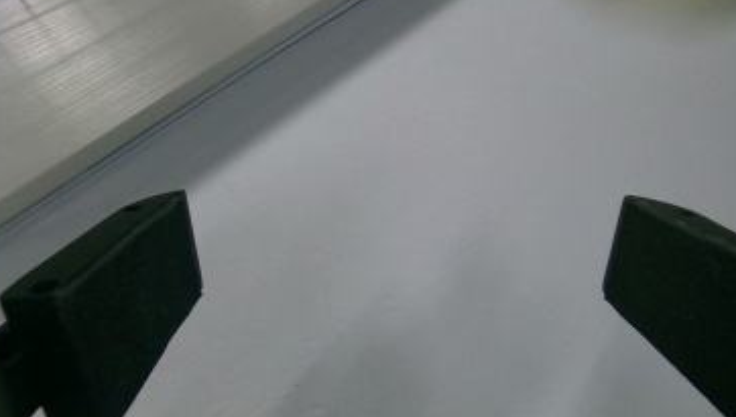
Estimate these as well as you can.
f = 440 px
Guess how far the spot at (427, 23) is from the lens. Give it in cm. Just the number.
25.5
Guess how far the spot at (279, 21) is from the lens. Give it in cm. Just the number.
23.6
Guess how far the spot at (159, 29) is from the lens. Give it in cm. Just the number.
23.9
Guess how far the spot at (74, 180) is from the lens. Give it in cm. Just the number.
18.9
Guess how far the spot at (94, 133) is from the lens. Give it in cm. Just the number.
19.2
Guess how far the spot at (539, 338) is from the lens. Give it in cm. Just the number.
14.3
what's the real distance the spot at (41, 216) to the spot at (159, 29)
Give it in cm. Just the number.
11.6
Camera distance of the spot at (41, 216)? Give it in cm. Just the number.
18.4
